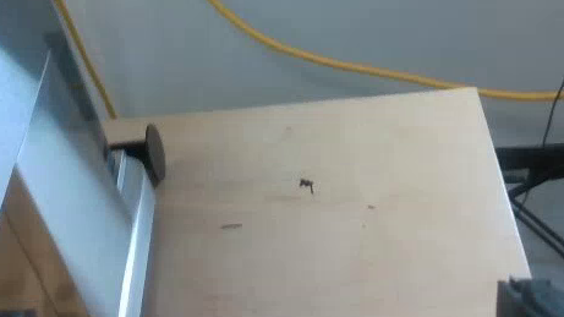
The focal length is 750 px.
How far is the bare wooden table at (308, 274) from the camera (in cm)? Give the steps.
Real span: about 28.1 cm
Opposite edges: (153, 274), (527, 274)
Span in the image = 527 - 153 = 374 px
Depth = focal length * real span / span in the image = 750 * 28.1 / 374 = 56.4 cm
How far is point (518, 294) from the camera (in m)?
0.104
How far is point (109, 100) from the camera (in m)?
1.202
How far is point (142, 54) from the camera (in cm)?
114.2
